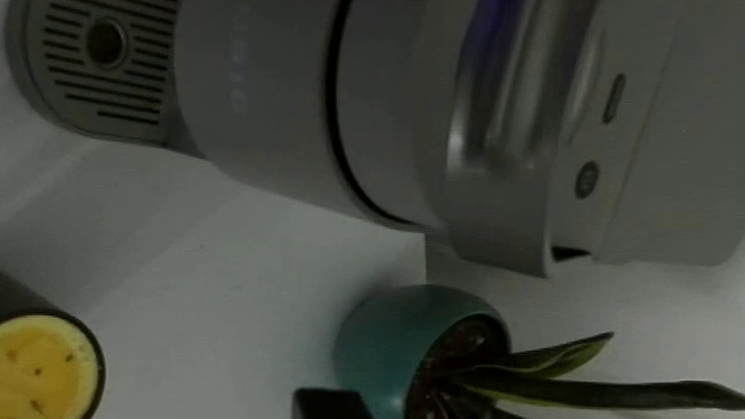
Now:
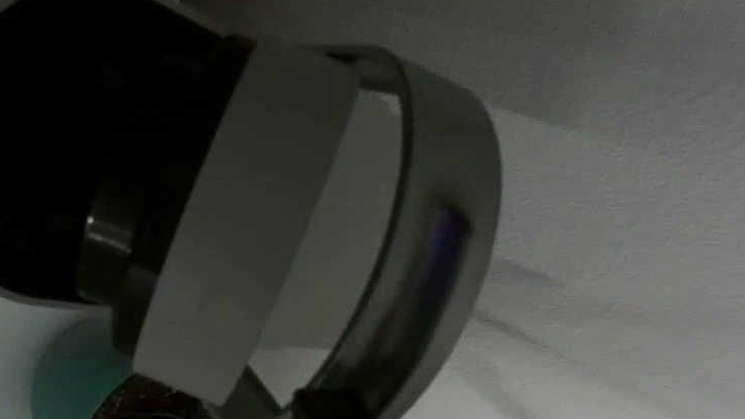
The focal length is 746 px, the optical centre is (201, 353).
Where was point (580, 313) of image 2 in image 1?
out of view
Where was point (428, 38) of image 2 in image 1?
out of view
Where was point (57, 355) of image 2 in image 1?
[354, 331]
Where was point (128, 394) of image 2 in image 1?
[438, 353]
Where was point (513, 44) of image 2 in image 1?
out of view
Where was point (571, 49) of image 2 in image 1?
out of view
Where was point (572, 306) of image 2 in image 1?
out of view
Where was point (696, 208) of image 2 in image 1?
out of view
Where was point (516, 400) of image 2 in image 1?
out of view
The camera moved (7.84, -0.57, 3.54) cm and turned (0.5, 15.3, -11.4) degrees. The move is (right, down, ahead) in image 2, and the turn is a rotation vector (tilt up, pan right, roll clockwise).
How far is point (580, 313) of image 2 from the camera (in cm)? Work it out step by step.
Same point in image 1: out of view, so can't triangulate
Depth ≈ 60.7 cm
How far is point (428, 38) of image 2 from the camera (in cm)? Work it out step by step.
Same point in image 1: out of view, so can't triangulate
Depth ≈ 64.1 cm
